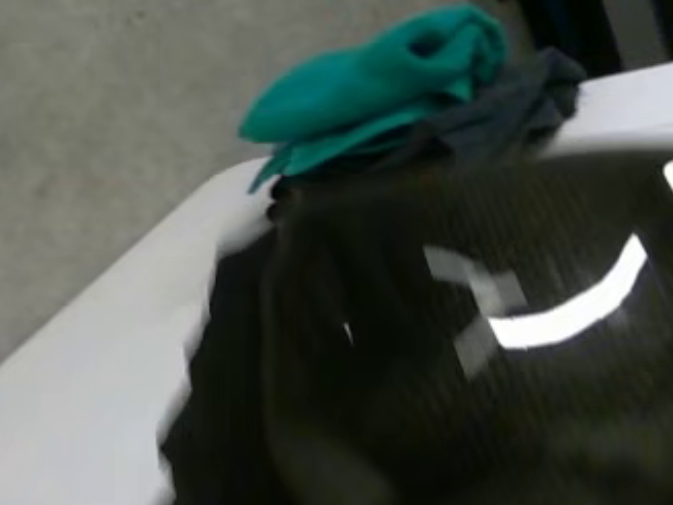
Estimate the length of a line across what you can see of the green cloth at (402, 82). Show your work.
Actual span ≈ 21.9 cm
Edges: (256, 141), (504, 42)
Span in pixels = √((504 - 256)² + (141 - 42)²) = 267 px
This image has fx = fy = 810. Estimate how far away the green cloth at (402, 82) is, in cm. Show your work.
Depth = focal length × actual span / span in pixels = 810 × 21.9 / 267 = 66.4 cm
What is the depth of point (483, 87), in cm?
63.1
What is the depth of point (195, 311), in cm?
63.6
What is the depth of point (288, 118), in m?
0.642
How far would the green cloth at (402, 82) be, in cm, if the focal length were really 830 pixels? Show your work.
Depth = focal length × actual span / span in pixels = 830 × 21.9 / 267 = 68.1 cm
